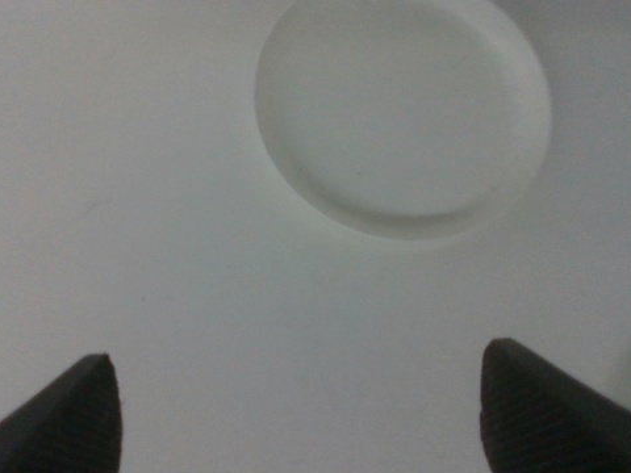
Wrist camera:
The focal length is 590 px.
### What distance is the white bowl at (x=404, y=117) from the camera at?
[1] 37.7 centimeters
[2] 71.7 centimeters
[1] 37.7 centimeters

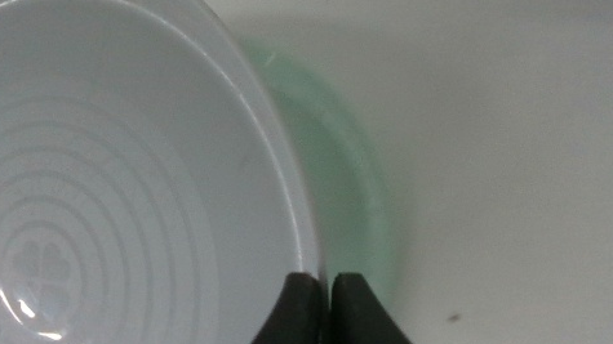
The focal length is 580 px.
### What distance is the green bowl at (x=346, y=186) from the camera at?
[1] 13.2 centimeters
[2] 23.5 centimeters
[2] 23.5 centimeters

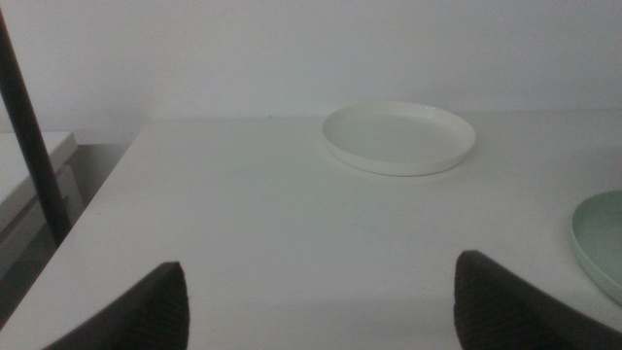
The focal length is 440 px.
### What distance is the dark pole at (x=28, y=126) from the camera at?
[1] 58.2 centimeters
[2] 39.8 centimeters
[2] 39.8 centimeters

